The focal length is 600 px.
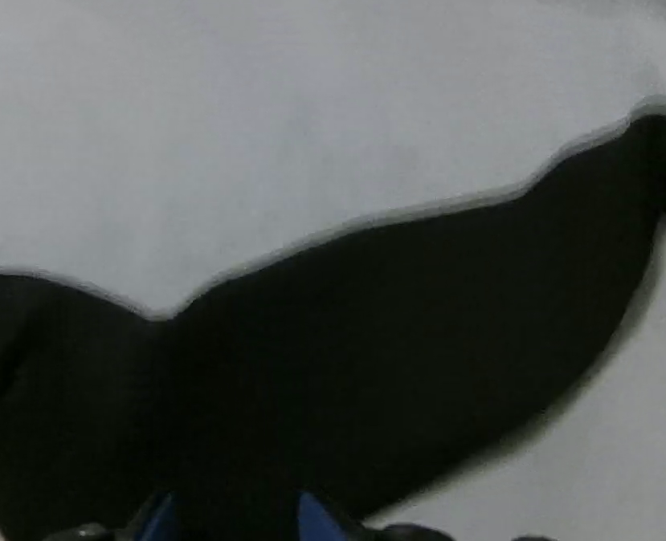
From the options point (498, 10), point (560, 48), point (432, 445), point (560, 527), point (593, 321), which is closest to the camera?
point (560, 527)

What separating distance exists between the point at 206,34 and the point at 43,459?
39.9 centimetres

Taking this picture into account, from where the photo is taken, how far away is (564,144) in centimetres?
28.8

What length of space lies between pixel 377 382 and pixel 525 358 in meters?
0.052

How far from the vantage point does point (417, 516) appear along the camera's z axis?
0.538 ft

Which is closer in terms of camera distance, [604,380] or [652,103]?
[604,380]

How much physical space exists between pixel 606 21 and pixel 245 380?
38.9 cm

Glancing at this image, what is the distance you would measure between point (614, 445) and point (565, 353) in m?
0.036

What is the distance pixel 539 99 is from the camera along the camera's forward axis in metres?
0.322

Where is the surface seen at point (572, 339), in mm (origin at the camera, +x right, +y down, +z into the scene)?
(84, 21, 197)

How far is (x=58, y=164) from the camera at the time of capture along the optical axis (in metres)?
0.348

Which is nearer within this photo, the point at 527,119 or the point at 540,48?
the point at 527,119

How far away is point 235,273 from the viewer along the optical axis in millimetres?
249

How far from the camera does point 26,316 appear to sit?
0.231m

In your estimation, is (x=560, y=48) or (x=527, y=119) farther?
(x=560, y=48)

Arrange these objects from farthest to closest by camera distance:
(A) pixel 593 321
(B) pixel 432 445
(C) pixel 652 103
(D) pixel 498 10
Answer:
(D) pixel 498 10, (C) pixel 652 103, (A) pixel 593 321, (B) pixel 432 445

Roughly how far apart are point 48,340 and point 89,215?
9.9cm

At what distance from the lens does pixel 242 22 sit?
0.485 m

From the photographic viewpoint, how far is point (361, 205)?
271 millimetres

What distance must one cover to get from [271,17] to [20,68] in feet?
0.849

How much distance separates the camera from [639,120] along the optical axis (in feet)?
0.753

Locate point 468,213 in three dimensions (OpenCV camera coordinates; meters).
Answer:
(0.057, -0.024, 0.245)

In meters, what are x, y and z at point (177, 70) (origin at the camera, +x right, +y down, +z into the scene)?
(-0.111, -0.154, 0.424)
